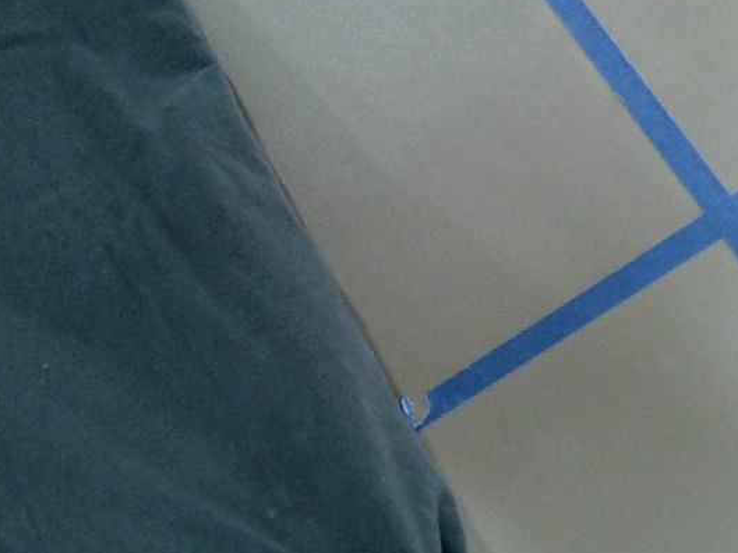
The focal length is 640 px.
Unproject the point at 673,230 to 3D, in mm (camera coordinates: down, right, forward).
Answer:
(-16, 103, 215)

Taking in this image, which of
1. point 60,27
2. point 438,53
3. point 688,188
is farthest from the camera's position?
point 60,27

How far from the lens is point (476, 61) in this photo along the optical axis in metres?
0.234

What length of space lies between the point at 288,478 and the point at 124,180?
128 millimetres

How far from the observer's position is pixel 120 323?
0.241 m

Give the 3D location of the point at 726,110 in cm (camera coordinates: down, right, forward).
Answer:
(-5.6, 12.1, 21.4)

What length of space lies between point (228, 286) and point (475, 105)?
110 mm

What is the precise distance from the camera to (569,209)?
22.3 centimetres

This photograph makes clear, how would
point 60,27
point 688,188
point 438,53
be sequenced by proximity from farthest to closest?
point 60,27 → point 438,53 → point 688,188

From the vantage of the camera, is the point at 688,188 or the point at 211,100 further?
the point at 211,100

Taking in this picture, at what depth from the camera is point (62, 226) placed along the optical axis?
25.4 centimetres

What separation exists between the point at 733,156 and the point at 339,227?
13.8cm

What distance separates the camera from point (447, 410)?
8.98 inches

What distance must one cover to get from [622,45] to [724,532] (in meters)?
0.167

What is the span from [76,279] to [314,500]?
12.5 cm

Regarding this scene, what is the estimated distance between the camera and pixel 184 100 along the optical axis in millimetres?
248

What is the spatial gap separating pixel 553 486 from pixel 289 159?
5.99 inches

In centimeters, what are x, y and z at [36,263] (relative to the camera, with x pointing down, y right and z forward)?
(-0.5, -12.9, 25.4)

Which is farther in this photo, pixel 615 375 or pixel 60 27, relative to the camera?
pixel 60 27

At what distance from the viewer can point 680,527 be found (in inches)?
8.24

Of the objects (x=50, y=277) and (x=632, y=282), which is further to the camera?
(x=50, y=277)

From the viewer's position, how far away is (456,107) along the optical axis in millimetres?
234

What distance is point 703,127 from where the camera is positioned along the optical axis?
8.47 inches
